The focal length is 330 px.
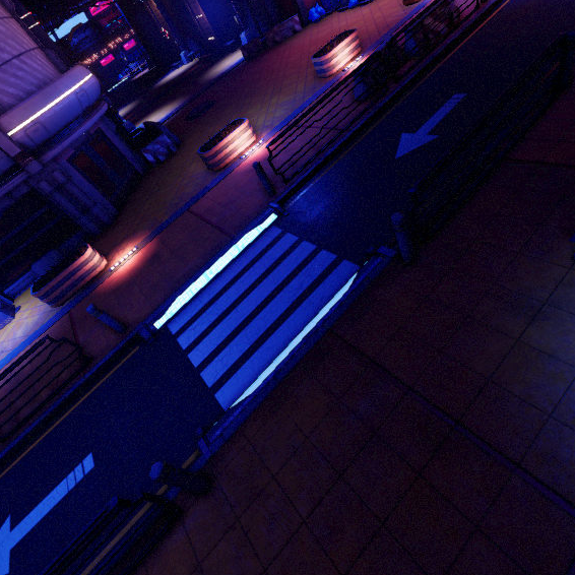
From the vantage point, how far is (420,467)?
3953mm

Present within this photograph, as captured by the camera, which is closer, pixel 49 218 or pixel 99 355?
pixel 99 355

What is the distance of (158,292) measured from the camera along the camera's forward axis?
29.6 ft

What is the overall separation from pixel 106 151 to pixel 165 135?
289 cm

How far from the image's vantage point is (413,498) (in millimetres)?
3804

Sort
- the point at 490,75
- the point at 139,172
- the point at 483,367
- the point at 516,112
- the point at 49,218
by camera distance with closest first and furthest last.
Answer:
the point at 483,367 < the point at 516,112 < the point at 490,75 < the point at 49,218 < the point at 139,172

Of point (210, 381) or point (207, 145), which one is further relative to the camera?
point (207, 145)

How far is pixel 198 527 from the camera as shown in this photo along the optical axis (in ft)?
15.5

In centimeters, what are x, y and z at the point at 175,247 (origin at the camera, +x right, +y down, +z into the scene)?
(-347, -126, 1020)

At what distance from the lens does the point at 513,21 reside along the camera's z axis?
33.1 ft

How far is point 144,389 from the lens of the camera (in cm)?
720

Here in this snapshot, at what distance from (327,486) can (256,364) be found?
2540 millimetres

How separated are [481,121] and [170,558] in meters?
8.33

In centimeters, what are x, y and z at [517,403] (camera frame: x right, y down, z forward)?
(280, 141, 389)

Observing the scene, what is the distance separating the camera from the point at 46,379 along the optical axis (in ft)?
28.8

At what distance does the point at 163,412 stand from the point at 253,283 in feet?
10.8

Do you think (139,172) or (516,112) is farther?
(139,172)

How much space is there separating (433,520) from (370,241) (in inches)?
192

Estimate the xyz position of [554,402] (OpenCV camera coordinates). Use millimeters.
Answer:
(3130, 1348, 3738)

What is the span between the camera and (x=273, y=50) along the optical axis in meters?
21.2

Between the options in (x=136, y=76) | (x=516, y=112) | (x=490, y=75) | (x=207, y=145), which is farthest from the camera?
(x=136, y=76)

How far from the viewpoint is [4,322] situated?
1206 cm

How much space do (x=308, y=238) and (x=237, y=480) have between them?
17.1 feet
